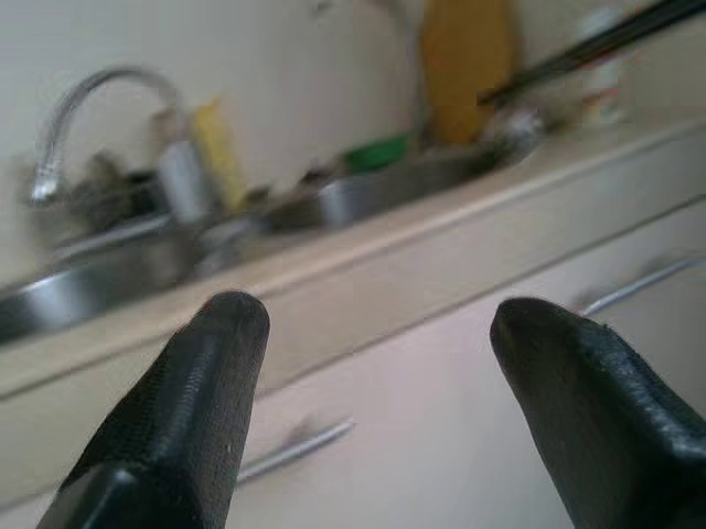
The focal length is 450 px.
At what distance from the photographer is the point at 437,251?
366 millimetres

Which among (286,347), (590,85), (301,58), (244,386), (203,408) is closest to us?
(203,408)

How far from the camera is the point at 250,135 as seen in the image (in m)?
0.85

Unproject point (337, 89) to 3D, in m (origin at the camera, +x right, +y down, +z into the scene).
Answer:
(-0.036, -0.344, 0.885)

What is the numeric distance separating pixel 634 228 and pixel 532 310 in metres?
0.43

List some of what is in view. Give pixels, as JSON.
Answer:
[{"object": "chopsticks", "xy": [586, 43]}]

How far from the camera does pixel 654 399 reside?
0.06 m

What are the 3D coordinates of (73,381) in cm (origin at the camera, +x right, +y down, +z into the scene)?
(-18.0, 7.5, 28.8)

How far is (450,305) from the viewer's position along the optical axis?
0.38m

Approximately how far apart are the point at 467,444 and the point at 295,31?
0.77m

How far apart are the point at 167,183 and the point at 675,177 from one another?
716 millimetres

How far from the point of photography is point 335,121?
35.30 inches

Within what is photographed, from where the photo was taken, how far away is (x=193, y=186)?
77.1cm

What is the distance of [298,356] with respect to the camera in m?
0.34

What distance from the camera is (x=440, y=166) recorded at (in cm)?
77.7

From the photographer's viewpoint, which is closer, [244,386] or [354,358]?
[244,386]

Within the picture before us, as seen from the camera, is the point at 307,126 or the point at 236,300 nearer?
the point at 236,300

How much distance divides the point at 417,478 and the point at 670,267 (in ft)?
1.09
